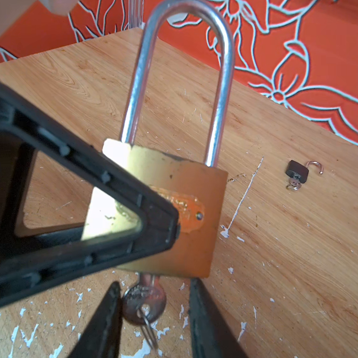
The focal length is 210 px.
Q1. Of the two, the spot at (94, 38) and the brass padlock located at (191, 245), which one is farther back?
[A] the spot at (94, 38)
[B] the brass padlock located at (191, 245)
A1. A

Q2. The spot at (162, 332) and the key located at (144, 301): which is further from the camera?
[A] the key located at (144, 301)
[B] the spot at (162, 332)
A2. B

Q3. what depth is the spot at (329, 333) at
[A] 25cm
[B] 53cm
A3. A

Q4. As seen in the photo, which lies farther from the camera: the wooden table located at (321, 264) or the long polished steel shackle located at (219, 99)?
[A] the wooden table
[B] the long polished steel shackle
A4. A

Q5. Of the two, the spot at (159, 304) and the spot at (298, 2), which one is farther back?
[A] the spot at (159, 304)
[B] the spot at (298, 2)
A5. B

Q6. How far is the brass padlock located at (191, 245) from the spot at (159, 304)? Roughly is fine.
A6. 3cm

